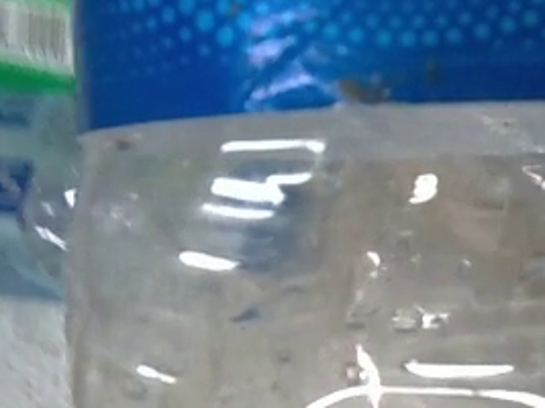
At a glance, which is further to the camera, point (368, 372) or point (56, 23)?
point (56, 23)

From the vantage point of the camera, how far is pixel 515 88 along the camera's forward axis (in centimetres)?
7.0

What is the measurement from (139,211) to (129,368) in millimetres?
16

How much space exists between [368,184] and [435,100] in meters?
0.01

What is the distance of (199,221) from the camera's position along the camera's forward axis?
8.0 centimetres

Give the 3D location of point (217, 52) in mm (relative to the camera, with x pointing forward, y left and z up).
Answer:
(76, 5, 13)

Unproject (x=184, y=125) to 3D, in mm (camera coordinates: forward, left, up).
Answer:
(79, 8, 7)

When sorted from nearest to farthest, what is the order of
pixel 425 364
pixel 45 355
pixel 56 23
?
pixel 425 364 → pixel 56 23 → pixel 45 355

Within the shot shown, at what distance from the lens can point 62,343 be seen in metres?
0.28

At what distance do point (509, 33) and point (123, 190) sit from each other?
41 mm

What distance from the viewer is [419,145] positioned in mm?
74

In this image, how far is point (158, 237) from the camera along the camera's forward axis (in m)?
0.08

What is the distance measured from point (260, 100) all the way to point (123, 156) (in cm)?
1.7

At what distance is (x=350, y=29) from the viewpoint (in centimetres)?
7.2

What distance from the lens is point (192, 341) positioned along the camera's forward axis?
0.256 ft

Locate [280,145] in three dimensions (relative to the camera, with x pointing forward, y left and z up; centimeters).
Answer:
(7.7, -0.1, 0.5)

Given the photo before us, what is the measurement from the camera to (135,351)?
0.08 metres

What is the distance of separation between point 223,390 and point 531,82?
0.130 feet

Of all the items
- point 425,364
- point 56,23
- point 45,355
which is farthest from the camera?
point 45,355

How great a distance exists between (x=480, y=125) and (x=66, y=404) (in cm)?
22.3

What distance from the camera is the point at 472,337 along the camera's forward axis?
0.07 metres
